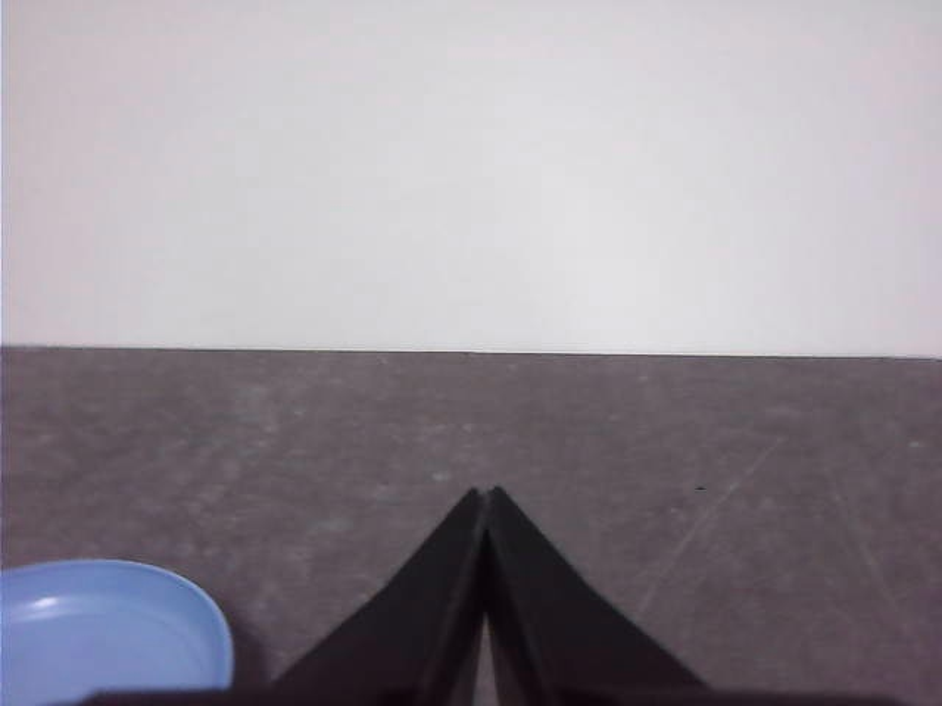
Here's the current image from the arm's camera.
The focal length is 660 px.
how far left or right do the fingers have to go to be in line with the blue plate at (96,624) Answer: 200 mm left, roughly.
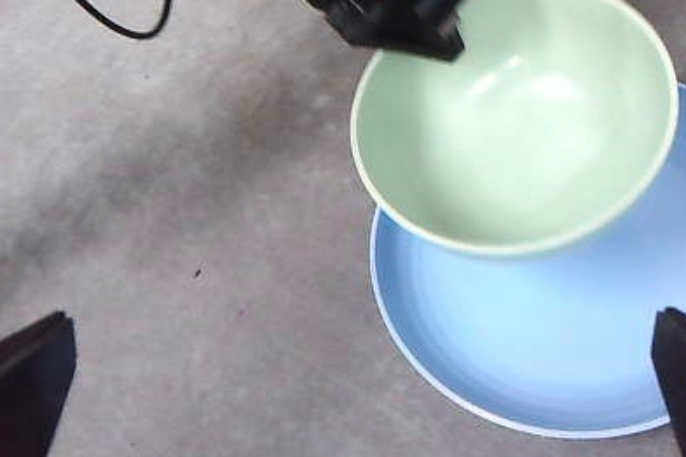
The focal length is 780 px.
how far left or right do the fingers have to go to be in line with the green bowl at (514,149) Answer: 73 mm right, roughly.
